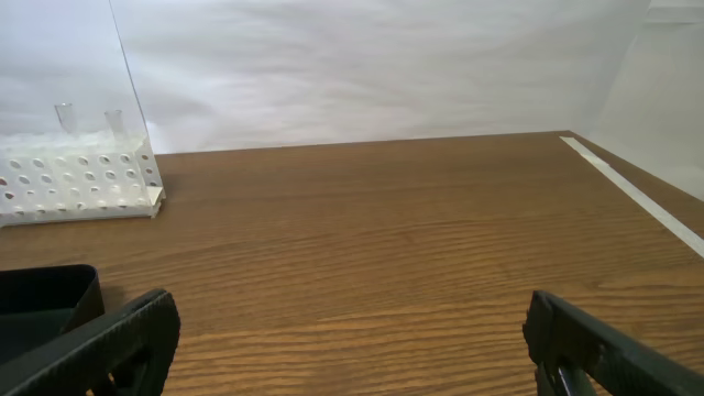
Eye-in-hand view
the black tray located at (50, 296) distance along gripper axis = 12.4 centimetres
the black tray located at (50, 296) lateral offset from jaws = left by 26.7 centimetres
